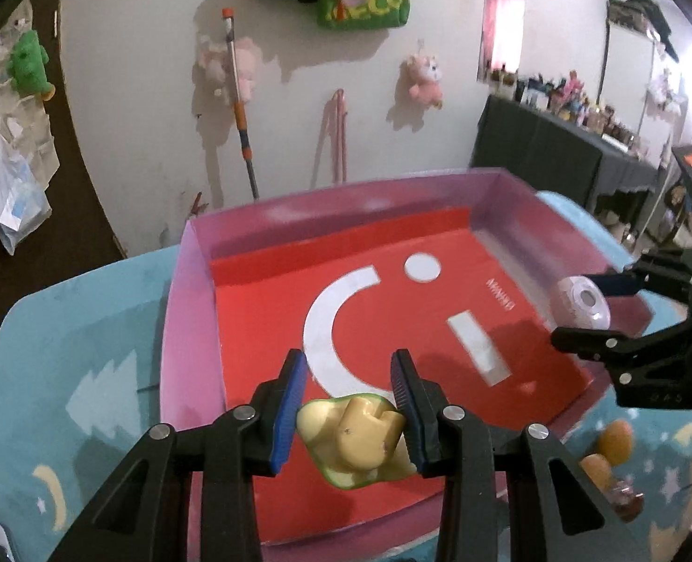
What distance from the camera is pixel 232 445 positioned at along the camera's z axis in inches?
2.31

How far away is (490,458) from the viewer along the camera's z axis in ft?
0.171

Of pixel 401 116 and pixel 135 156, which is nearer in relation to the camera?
pixel 135 156

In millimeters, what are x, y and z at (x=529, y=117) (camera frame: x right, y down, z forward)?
(796, -711, 916)

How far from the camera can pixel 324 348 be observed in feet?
0.648

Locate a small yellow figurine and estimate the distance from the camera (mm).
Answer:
[354, 437], 79 mm

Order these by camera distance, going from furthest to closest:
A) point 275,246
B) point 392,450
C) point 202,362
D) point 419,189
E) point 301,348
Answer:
point 419,189 → point 275,246 → point 301,348 → point 202,362 → point 392,450

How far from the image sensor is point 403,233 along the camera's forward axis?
0.870 feet

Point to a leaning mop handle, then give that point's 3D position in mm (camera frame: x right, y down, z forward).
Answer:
(238,102), at (-347, -576, 752)

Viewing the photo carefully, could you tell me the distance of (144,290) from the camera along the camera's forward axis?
0.237m

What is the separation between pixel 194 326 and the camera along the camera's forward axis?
162 mm

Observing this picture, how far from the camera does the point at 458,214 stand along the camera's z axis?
0.273 metres

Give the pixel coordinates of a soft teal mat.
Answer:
(83, 340)

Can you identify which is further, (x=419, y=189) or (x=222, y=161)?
(x=222, y=161)

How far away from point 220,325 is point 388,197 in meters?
0.177

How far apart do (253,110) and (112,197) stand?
700mm

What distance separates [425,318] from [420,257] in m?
0.068

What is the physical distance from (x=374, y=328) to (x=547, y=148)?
1.209 m

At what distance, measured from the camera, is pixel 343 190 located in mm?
228

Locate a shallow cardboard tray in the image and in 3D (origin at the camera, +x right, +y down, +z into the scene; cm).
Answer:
(186, 304), at (-9.9, 1.4, 15.9)

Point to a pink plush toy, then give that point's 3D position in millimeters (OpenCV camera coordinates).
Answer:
(425, 77), at (310, -797, 895)

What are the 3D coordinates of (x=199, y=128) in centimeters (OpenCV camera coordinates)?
(-54.6, -57.2, 86.8)
